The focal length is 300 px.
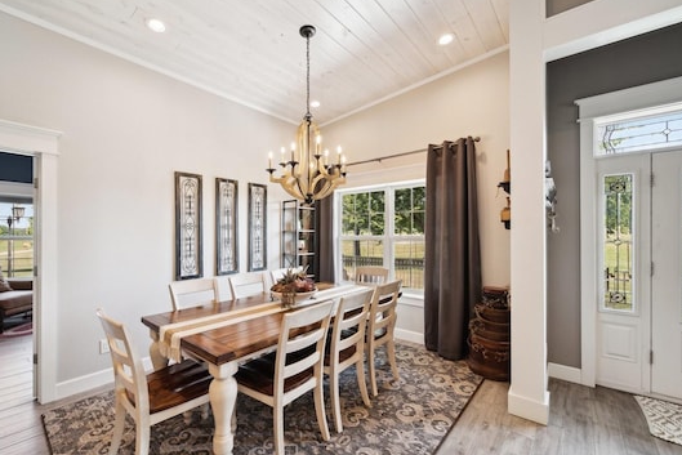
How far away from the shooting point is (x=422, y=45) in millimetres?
3005

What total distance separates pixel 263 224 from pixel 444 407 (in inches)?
114

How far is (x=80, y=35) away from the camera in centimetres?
245

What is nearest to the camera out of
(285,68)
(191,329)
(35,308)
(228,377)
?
(228,377)

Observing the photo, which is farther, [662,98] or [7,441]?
[662,98]

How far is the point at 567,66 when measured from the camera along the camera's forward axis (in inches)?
114

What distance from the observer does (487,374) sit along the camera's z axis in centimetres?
280

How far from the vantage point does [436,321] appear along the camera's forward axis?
345cm

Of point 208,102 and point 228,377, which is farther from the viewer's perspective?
point 208,102

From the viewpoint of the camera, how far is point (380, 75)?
347 cm

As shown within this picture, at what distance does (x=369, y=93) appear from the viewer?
3.86 metres

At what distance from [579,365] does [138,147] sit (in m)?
4.57

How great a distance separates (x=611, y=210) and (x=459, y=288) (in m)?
1.41

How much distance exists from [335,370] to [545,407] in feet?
4.88

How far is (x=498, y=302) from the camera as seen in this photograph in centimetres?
294

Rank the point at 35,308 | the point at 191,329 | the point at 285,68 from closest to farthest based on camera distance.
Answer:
the point at 191,329 < the point at 35,308 < the point at 285,68

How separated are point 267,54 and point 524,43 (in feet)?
7.05

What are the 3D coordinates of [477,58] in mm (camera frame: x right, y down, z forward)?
(1406, -1766, 3300)

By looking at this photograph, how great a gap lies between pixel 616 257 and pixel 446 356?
5.68ft

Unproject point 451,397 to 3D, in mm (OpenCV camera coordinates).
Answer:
(889, 1401, 2465)

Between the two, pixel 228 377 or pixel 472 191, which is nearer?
pixel 228 377

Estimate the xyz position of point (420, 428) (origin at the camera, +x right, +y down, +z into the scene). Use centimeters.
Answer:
(53, 139, 205)

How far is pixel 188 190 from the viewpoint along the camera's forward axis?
317 centimetres
